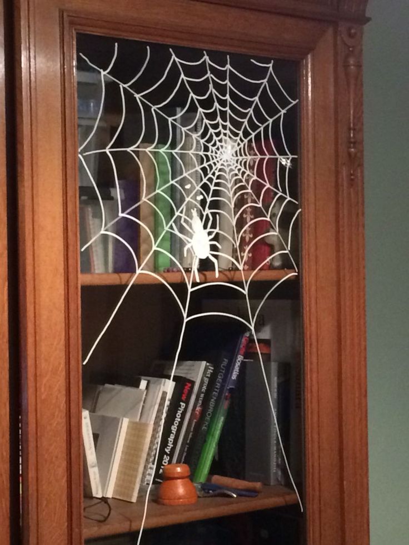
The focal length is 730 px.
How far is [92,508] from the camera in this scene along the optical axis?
3.47 feet

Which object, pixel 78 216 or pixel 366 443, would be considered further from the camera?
pixel 366 443

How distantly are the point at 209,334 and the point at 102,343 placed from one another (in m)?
0.18

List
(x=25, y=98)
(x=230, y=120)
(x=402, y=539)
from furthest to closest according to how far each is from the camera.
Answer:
(x=402, y=539)
(x=230, y=120)
(x=25, y=98)

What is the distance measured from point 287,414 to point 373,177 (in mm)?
606

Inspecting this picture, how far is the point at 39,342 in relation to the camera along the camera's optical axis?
0.99 metres

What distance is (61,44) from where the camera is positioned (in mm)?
1009

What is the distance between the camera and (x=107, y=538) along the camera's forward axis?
1.06m

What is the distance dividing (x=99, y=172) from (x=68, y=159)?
0.19ft

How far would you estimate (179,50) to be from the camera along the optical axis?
112 centimetres

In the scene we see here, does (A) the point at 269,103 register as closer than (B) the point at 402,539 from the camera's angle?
Yes

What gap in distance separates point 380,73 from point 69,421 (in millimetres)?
1021

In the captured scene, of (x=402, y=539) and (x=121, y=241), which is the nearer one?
(x=121, y=241)

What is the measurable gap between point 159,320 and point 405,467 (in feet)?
2.52

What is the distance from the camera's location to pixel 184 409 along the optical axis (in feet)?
3.91

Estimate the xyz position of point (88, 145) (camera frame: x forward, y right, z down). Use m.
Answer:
(1.05, -0.17, -0.18)

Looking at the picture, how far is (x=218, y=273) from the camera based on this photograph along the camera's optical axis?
45.7 inches

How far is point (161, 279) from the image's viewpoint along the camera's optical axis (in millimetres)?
1113

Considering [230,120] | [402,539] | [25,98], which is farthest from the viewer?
[402,539]

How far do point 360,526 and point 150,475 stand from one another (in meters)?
0.38

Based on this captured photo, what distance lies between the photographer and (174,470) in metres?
1.15

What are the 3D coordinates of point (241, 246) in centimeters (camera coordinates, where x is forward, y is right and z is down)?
(119, 6, -4)

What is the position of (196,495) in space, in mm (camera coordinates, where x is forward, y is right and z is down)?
(1158, -13, 357)
